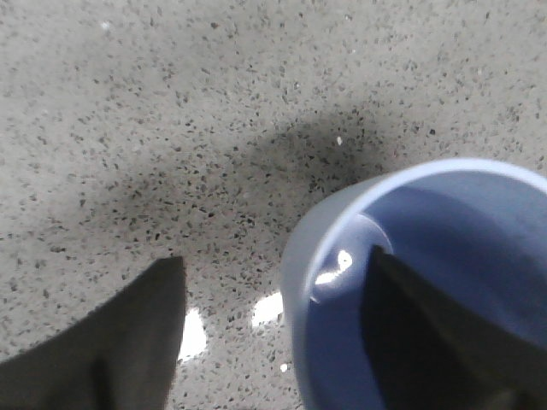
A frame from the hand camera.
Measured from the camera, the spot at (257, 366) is 19.1 cm away.
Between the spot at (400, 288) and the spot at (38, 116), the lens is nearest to the spot at (400, 288).
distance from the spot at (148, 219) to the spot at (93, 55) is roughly 7.7 cm
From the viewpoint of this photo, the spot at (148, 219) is 18.8 cm away.
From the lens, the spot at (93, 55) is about 18.9 cm away.
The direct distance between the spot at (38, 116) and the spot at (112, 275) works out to 7.7 cm.
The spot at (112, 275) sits 18.6 cm from the camera.
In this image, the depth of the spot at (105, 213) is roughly 18.7 cm.
